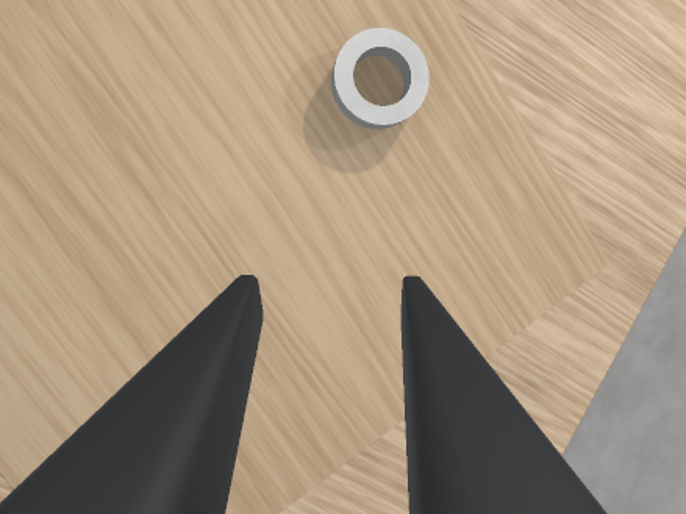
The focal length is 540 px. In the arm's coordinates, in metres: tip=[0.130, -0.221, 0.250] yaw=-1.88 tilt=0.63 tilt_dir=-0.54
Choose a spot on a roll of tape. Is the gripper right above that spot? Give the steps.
Roll of tape: pixel (396, 53)
Going straight down, the gripper lands at: (303, 241)
Offset right in the picture ≈ 0.050 m
Offset up in the picture ≈ 0.104 m
Picture right, in the arm's axes = (cos(yaw), sin(yaw)) = (cos(-1.88), sin(-1.88)) = (-0.304, -0.953)
Picture up, in the arm's axes = (-sin(yaw), cos(yaw)) = (0.953, -0.304)
Move = offset right × picture right + offset up × picture up = 0.050 × (-0.304, -0.953) + 0.104 × (0.953, -0.304) = (0.084, -0.079) m
New position = tip + move = (0.130, -0.221) + (0.084, -0.079) = (0.214, -0.300) m
Distance to move = √(0.084² + (-0.079)²) = 0.115 m
Lined up (within 0.02 m)? 0.115 ≥ 0.02, so no
